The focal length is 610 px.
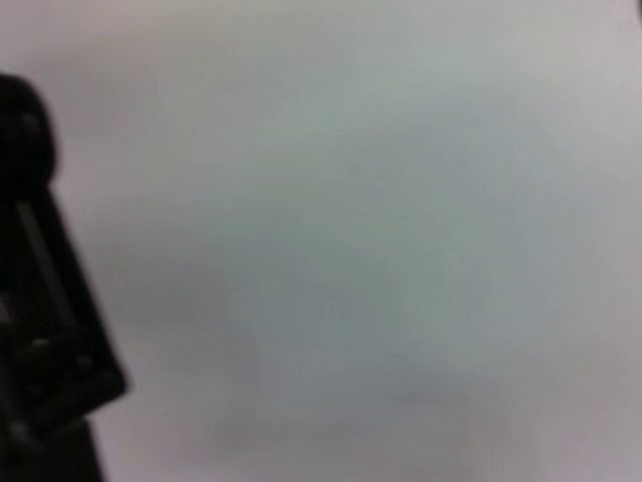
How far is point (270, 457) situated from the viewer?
220 millimetres

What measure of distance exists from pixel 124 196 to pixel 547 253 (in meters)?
0.176

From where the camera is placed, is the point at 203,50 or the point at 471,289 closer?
the point at 471,289

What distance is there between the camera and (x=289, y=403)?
0.226 meters

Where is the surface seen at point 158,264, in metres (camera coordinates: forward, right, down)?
(0.255, -0.065, 0.008)

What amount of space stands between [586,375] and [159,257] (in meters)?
0.169

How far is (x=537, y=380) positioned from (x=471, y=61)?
5.33 inches

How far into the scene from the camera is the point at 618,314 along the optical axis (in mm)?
218

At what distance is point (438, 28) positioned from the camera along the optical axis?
0.273m

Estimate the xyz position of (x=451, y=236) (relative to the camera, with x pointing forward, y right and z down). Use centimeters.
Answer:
(23.8, 5.3, -0.3)

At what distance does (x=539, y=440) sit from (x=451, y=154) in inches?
4.46

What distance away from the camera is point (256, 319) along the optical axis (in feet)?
0.784

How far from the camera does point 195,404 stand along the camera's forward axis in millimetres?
232

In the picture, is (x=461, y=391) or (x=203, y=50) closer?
(x=461, y=391)

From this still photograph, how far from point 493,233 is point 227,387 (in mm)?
117

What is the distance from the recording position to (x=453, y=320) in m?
0.226

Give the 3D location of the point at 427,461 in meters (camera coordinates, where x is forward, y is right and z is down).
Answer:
(0.212, 0.039, 0.074)

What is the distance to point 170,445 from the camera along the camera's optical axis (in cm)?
22.8

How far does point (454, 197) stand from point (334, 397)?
91 mm

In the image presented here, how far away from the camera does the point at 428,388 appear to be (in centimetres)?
21.9

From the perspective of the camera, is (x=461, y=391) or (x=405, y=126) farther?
(x=405, y=126)
